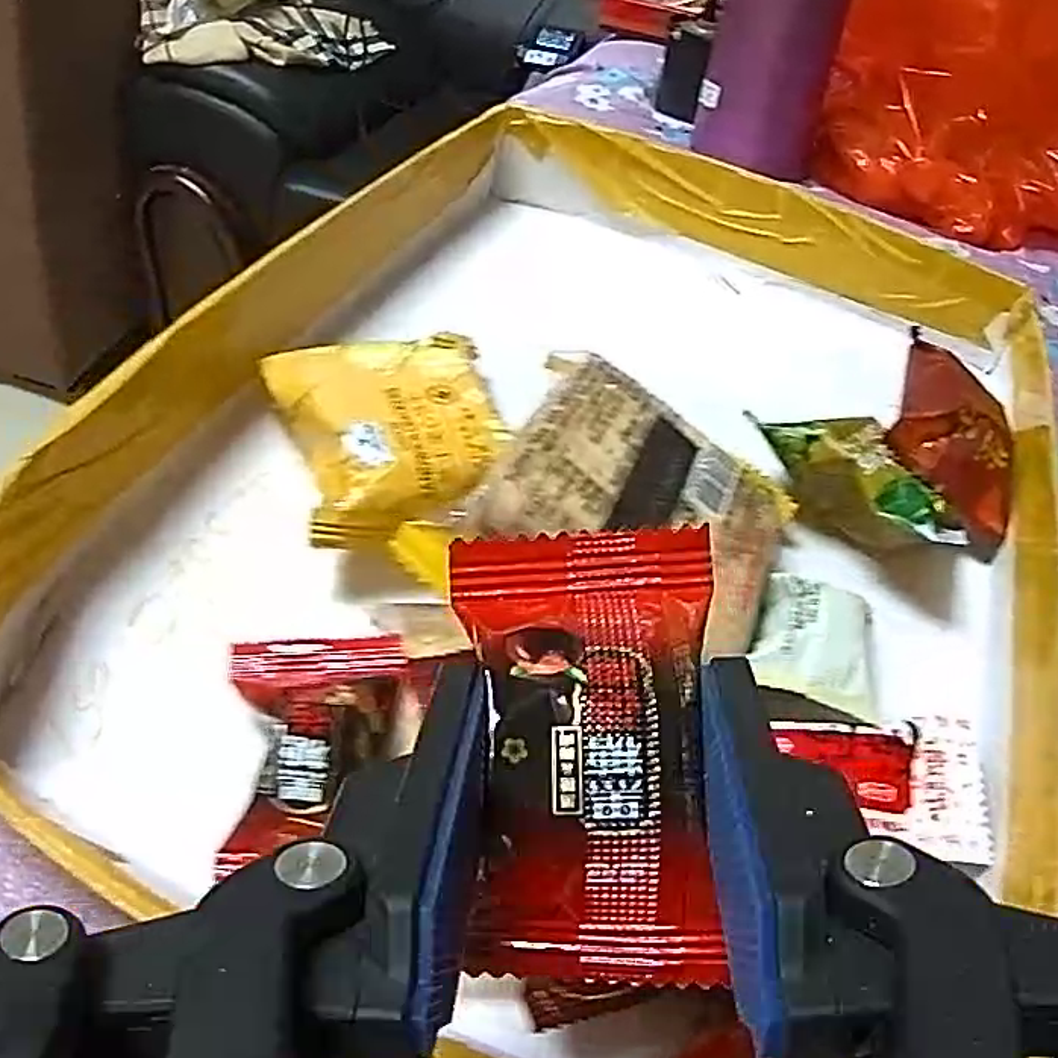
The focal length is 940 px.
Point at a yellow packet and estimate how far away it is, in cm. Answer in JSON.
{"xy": [396, 425], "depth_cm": 22.4}
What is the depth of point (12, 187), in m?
1.109
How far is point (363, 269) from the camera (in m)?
0.301
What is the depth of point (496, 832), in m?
0.110
